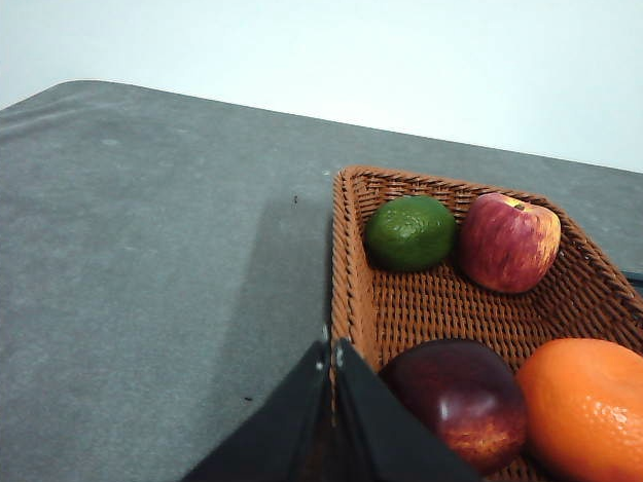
Question: How far away from the viewer does the dark red fruit at (456,401) sit?
A) 2 inches
B) 14 inches
C) 4 inches
D) 8 inches
Answer: D) 8 inches

Question: Tell me how far into the scene the spot at pixel (204,146) sits, measured from the camera.
A) 22 inches
B) 12 inches
C) 3 inches
D) 6 inches
Answer: A) 22 inches

Question: At what distance from the camera does the red-yellow apple at (507,243) appear?
A) 5 inches
B) 3 inches
C) 8 inches
D) 13 inches
Answer: D) 13 inches

